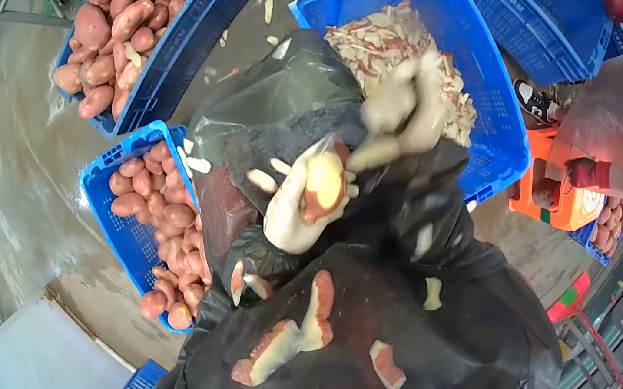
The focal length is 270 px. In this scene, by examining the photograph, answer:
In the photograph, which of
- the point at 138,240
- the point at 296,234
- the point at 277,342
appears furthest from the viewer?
the point at 138,240

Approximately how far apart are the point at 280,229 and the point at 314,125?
0.139 m

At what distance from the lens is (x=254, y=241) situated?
0.324m

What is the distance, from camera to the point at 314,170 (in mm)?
295

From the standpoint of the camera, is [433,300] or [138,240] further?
[138,240]

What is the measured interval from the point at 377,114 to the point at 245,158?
0.744 ft

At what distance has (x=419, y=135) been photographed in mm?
253

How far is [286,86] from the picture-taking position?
0.333m

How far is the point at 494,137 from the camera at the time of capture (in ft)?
2.028

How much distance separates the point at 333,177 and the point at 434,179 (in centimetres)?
11.2

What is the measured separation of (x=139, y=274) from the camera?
666 millimetres

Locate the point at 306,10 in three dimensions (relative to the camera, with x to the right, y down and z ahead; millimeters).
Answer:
(-7, -387, 463)

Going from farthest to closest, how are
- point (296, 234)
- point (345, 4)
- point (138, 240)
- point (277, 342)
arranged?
point (138, 240) → point (345, 4) → point (296, 234) → point (277, 342)

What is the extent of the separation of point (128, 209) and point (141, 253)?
174 mm

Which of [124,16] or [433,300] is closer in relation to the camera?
[433,300]

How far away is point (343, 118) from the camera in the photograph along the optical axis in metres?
0.332

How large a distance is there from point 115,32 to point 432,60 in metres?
0.614

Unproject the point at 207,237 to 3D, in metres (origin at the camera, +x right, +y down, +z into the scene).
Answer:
(-0.172, 0.074, 0.416)

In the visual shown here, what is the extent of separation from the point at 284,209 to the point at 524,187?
90.1cm

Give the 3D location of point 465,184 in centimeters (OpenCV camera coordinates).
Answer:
(37.8, -2.2, 57.7)

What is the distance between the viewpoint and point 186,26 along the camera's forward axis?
496 mm

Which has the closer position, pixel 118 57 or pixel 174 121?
pixel 118 57

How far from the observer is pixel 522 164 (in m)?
0.522
